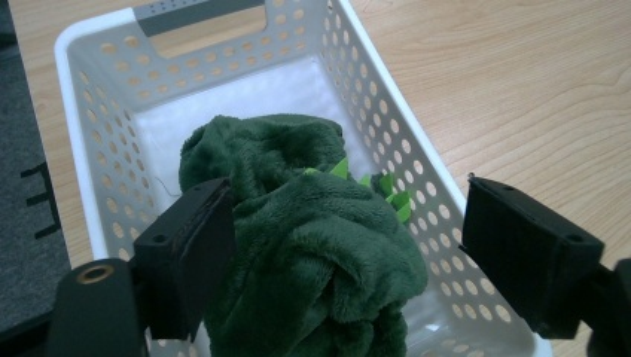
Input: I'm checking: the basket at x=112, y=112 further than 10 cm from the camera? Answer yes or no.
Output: Yes.
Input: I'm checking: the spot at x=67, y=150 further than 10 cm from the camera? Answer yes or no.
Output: Yes.
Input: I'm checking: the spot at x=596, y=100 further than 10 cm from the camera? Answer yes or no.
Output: Yes.
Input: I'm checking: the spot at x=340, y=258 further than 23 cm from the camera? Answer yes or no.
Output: No.
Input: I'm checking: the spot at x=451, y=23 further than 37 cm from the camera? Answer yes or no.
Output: No.
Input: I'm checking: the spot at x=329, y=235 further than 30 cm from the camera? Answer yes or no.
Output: No.
